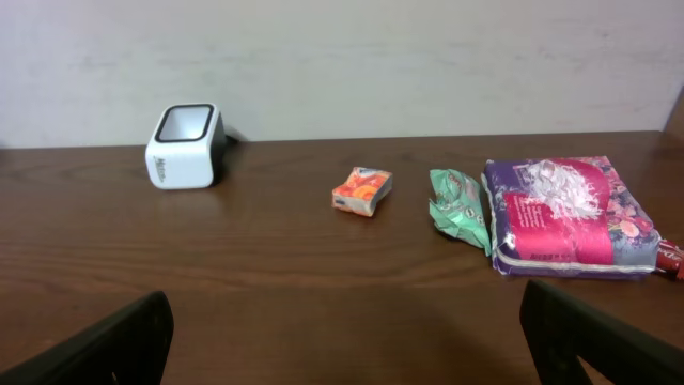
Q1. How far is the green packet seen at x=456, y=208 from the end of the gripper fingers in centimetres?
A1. 29.1

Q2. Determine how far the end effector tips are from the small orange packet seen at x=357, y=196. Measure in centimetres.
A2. 30.8

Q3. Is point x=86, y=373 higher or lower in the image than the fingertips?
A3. lower

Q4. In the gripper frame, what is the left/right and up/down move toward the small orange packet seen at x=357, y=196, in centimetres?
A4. right 2.0, down 10.0

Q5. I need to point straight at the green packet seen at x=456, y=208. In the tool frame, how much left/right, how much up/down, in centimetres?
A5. right 12.1, down 9.4

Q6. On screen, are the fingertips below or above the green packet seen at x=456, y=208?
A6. below

